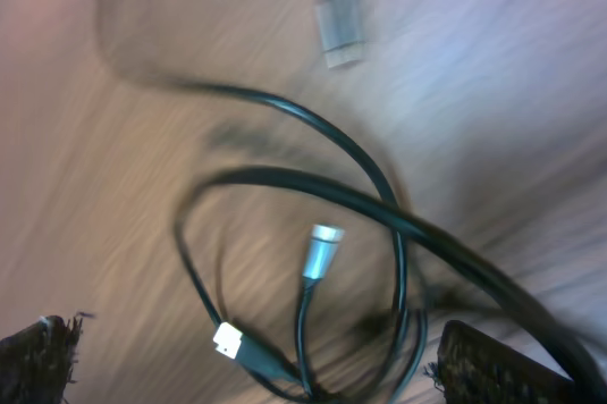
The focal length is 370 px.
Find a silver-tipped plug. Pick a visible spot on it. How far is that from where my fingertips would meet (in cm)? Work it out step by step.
Where the fingertips would meet: pixel (261, 337), depth ≈ 9.5 cm
Silver-tipped plug: pixel (327, 234), depth ≈ 18.9 cm
Ahead = object depth - fingertip depth = 18.9 - 9.5 = 9.4 cm
Right of the fingertips ≈ 3.3 cm
Down from the fingertips ≈ -1.9 cm
Distance = √(ahead² + right² + down²) = √(9.4² + 3.3² + (-1.9)²) = 10.1 cm
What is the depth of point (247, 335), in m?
0.23
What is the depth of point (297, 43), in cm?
18.4
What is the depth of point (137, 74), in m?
0.24
